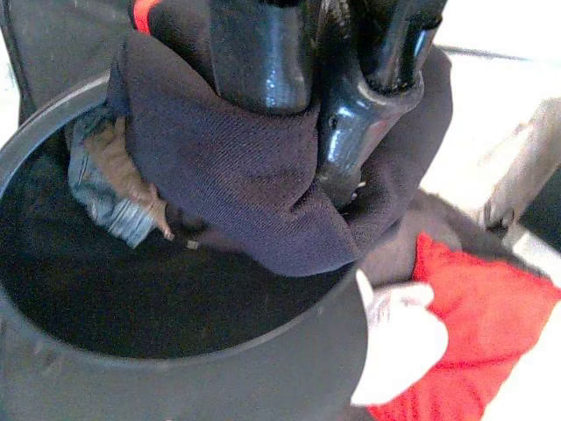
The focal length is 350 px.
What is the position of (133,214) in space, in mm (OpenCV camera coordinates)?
(-156, -2, 372)

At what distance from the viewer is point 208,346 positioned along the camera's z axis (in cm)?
36.3

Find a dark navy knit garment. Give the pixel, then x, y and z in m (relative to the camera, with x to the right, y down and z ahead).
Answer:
(237, 174), at (-0.008, -0.008, 0.069)

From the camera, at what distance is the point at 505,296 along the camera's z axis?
776 millimetres

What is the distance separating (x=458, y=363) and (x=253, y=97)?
37.94 inches

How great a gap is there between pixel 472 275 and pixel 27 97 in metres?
0.857

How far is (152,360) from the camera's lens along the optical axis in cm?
34.0

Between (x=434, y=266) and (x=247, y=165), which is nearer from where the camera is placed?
(x=247, y=165)

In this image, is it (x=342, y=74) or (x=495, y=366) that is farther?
(x=495, y=366)

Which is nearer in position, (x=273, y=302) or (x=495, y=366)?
(x=273, y=302)

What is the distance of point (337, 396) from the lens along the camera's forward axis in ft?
1.383

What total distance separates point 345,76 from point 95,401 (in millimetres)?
404

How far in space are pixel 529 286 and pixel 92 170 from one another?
34.57 inches

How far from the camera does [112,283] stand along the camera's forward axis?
374 mm

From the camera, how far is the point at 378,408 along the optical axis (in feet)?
3.042

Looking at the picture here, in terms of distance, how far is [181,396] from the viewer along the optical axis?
1.214ft

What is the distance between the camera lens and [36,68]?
0.388 meters

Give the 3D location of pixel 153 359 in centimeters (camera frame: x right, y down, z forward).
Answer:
(-12.4, 14.0, 34.1)
